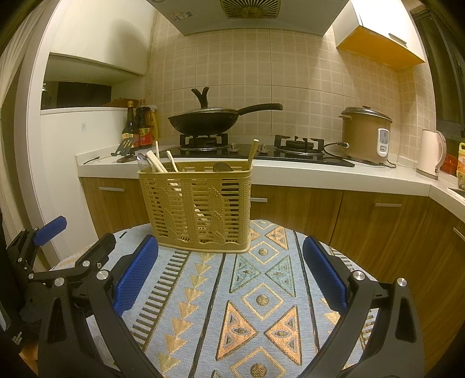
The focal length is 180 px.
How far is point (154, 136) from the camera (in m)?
1.001
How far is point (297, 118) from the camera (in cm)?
91.9
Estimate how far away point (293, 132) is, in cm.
95.0
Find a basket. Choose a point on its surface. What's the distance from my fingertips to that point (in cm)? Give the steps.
Where the fingertips would meet: at (232, 238), depth ≈ 12.9 cm
Basket: at (197, 203), depth ≈ 27.0 cm
Ahead = object depth - fingertip depth = 27.0 - 12.9 = 14.1 cm
Right of the fingertips ≈ -5.2 cm
Down from the fingertips ≈ -1.5 cm
Straight-line distance = sqrt(ahead^2 + right^2 + down^2) = sqrt(14.1^2 + (-5.2)^2 + (-1.5)^2) = 15.1 cm
